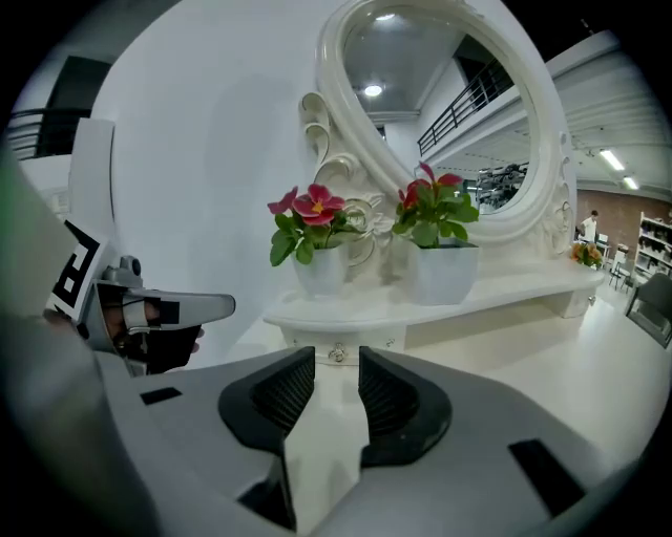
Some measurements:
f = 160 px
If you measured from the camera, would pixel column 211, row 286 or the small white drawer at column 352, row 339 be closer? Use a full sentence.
Between pixel column 211, row 286 and the small white drawer at column 352, row 339, the one more in the foreground is the small white drawer at column 352, row 339.

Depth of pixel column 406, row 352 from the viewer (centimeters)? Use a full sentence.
Relative to the camera, pixel column 406, row 352 sits at a depth of 20.6 cm.

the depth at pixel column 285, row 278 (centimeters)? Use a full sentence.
From where the picture was taken, pixel column 285, row 278 is about 34.5 cm away.

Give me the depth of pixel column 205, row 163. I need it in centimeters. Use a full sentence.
The camera sees pixel column 205, row 163 at a depth of 26.9 cm.

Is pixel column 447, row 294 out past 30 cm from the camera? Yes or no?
no

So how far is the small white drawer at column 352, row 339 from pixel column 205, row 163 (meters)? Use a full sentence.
Pixel column 205, row 163 lies at a distance from the small white drawer at column 352, row 339 of about 0.478 m.

